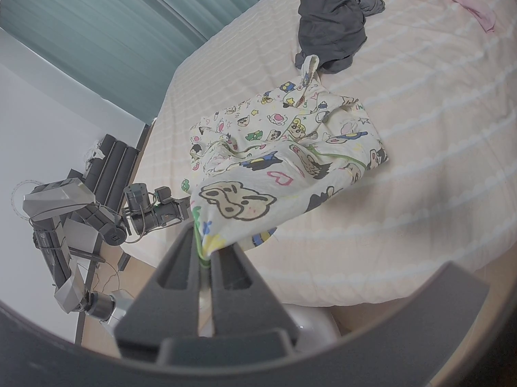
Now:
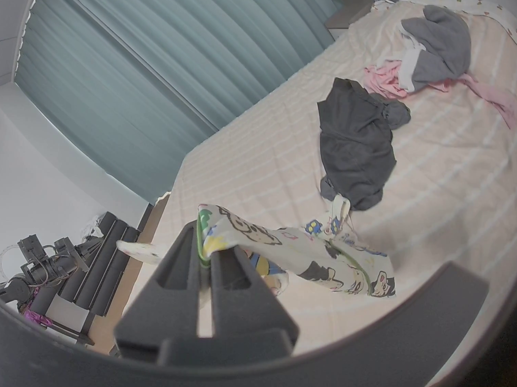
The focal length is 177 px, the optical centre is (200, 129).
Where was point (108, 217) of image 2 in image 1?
[108, 139]
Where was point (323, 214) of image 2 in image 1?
[296, 77]
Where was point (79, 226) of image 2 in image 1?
[81, 152]
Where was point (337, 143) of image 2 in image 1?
[313, 25]
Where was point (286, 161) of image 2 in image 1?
[267, 48]
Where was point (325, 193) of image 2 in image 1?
[299, 63]
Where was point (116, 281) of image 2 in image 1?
[120, 197]
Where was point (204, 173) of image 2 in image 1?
[193, 75]
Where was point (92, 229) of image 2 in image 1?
[94, 152]
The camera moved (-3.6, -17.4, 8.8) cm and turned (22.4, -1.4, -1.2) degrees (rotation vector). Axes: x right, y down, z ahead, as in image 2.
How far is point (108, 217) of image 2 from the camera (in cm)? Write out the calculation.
Match in image 1: (108, 139)
Lens distortion: too large to triangulate
Depth by eye ~ 202.3 cm
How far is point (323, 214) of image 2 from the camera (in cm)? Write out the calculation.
Match in image 1: (296, 77)
Lens distortion: too large to triangulate
Depth by eye ~ 37.4 cm
